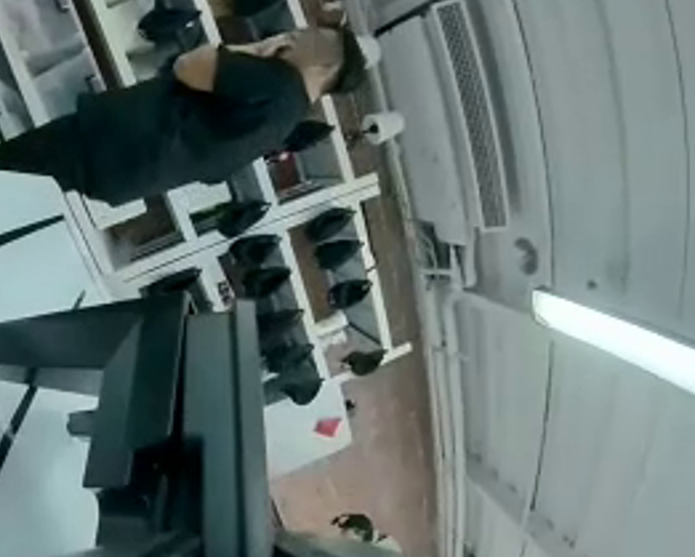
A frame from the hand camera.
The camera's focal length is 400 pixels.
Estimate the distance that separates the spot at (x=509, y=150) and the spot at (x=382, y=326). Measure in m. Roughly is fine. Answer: Roughly 1.4 m.
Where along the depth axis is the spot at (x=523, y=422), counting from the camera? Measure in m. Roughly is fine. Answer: Roughly 3.3 m.
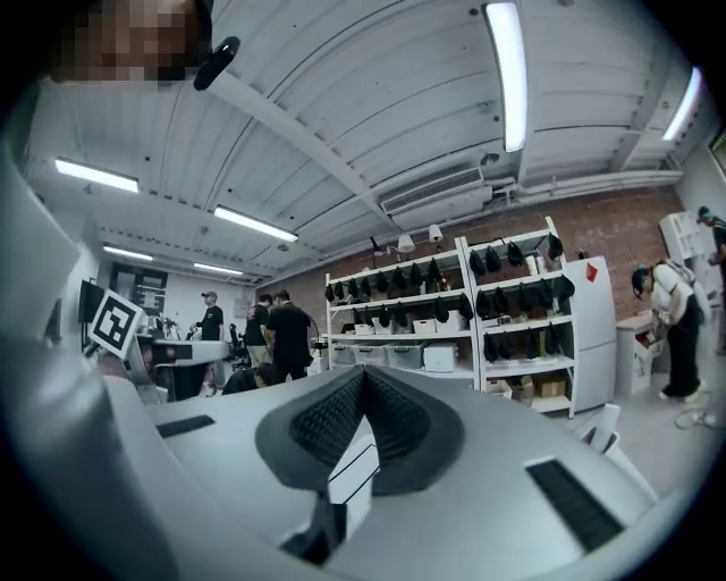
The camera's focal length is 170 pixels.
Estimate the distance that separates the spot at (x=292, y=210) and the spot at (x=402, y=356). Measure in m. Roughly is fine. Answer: Roughly 2.8 m.
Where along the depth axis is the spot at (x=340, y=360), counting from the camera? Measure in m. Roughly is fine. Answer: Roughly 2.5 m.
